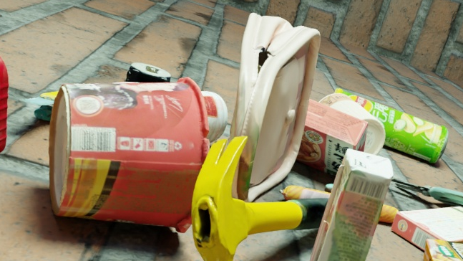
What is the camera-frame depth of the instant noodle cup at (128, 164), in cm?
56.2
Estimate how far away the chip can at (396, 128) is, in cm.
118.8
